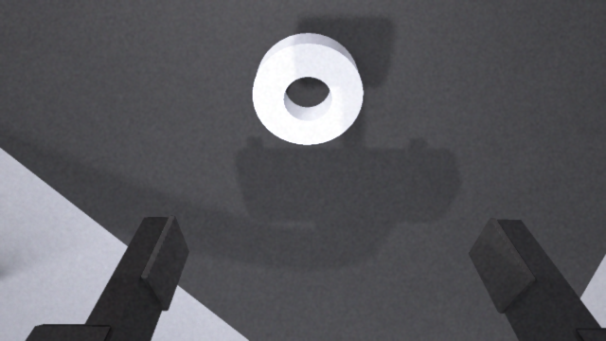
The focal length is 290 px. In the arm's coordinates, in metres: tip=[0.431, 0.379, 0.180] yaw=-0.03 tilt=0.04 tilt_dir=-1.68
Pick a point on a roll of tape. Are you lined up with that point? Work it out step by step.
Roll of tape: pixel (308, 62)
Where the gripper would land: (318, 78)
Offset right in the picture: about -0.008 m
Offset up in the picture: about 0.019 m
Picture right, in the arm's axes = (cos(yaw), sin(yaw)) = (cos(-0.03), sin(-0.03)) = (1.000, -0.030)
Picture up, in the arm's axes = (-sin(yaw), cos(yaw)) = (0.030, 1.000)
Move = offset right * picture right + offset up * picture up = -0.008 * (1.000, -0.030) + 0.019 * (0.030, 1.000) = (-0.007, 0.019) m
Goal = tip + move = (0.431, 0.379) + (-0.007, 0.019) = (0.424, 0.398) m
Length of the move = sqrt((-0.007)^2 + 0.019^2) = 0.02025 m
Lined up (within 0.02 m)? 0.02025 >= 0.02, so no
